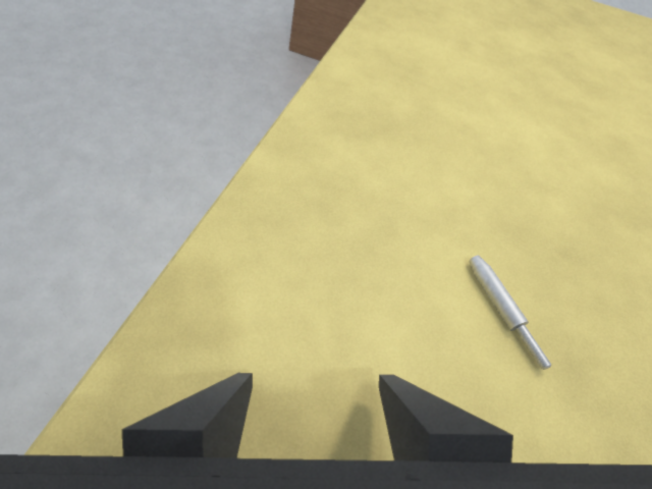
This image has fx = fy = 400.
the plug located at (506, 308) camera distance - 17 cm
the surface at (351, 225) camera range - 19 cm
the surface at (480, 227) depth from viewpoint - 21 cm
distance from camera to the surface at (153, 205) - 110 cm
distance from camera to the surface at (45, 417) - 75 cm
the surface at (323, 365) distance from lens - 15 cm
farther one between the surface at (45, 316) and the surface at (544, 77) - The surface at (45, 316)
